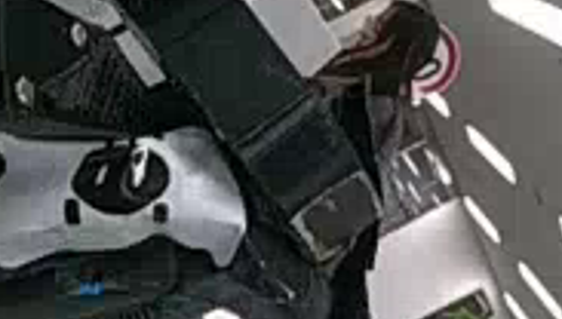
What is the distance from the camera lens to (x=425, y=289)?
318.41 inches

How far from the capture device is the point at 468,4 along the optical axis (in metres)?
5.111

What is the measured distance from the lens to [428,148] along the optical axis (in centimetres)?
843.6

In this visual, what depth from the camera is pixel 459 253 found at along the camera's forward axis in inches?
322.24
